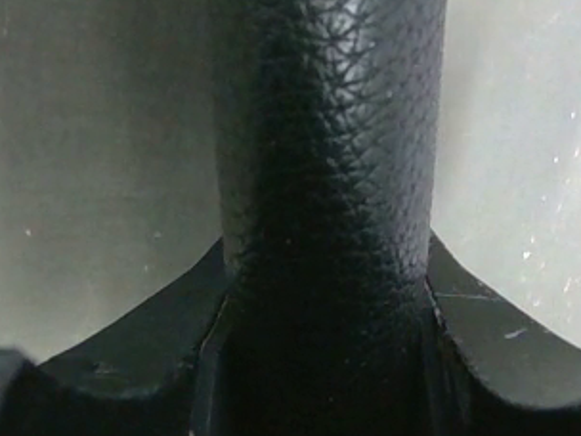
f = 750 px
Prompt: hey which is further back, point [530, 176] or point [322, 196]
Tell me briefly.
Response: Point [530, 176] sits farther back.

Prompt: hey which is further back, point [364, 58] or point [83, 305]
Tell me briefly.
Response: Point [83, 305] sits farther back.

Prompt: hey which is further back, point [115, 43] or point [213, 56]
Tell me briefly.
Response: Point [115, 43] sits farther back.

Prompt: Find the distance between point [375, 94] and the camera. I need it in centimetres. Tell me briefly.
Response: Estimated at 8.3 cm.

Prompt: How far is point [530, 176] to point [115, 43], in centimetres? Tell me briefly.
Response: Just about 15.5 cm.

